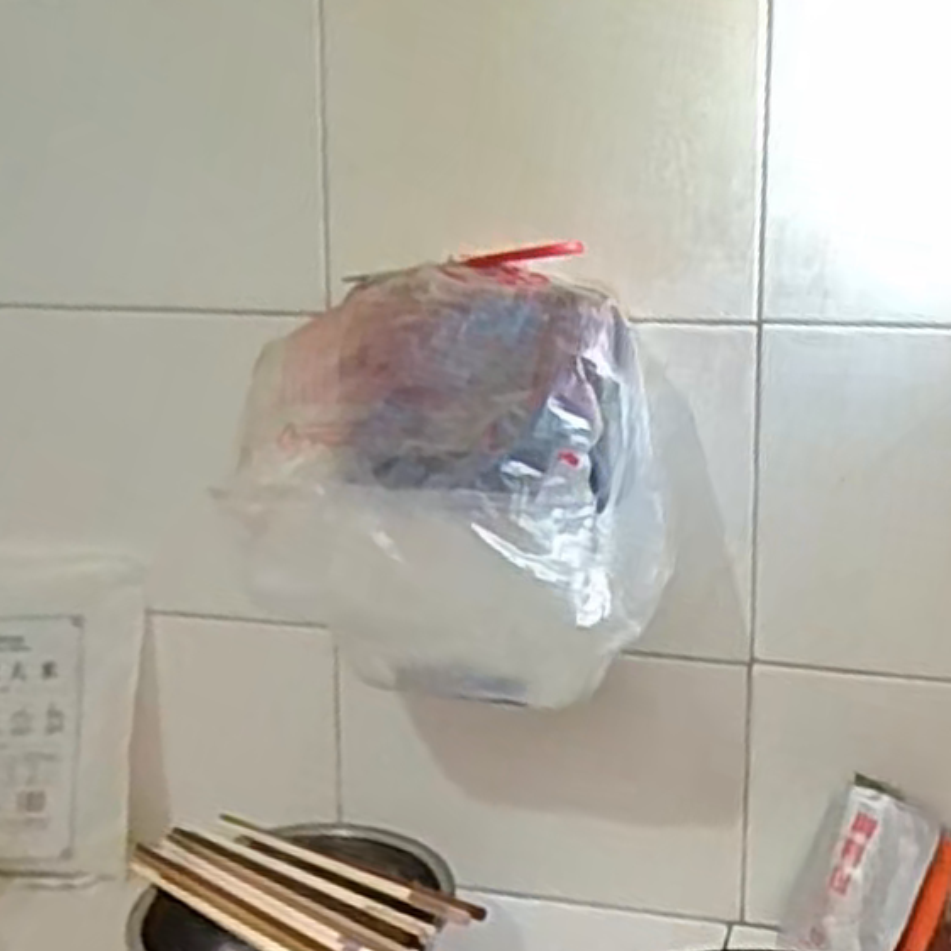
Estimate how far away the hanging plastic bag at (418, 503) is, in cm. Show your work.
Endpoints: (511, 249), (511, 706)
Physical size ≈ 29.3 cm
Size in the image = 706 − 249 = 457 px
Focal length ≈ 1200 px
Depth = focal length × physical size / size in the image = 1200 × 29.3 / 457 = 76.9 cm
